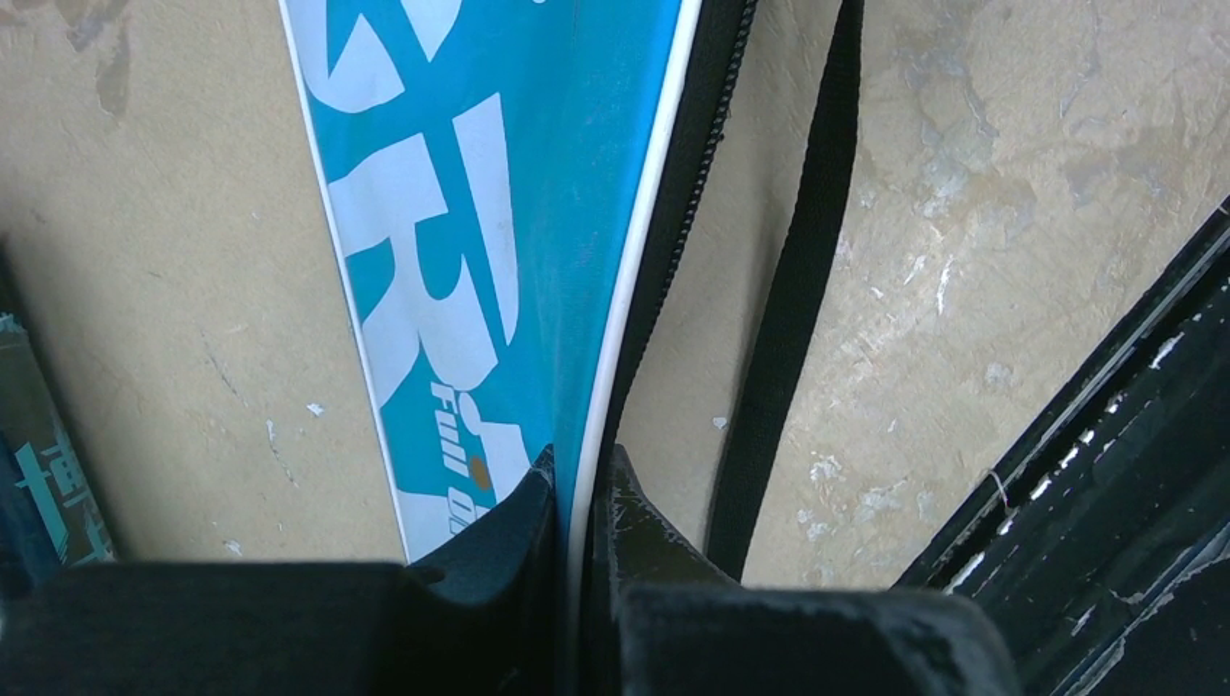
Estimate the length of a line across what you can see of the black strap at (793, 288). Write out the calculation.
Real size ≈ 2.0 cm
Edges: (772, 283), (821, 295)
Size in the image = sqrt((821 - 772)^2 + (295 - 283)^2) = 50 px
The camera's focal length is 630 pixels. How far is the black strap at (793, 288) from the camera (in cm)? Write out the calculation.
Depth = focal length * real size / size in the image = 630 * 2.0 / 50 = 25.2 cm
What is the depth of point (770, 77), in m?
0.23
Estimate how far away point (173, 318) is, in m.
0.25
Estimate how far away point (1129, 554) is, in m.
0.24
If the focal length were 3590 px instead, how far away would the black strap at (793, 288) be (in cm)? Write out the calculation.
Depth = focal length * real size / size in the image = 3590 * 2.0 / 50 = 143.6 cm
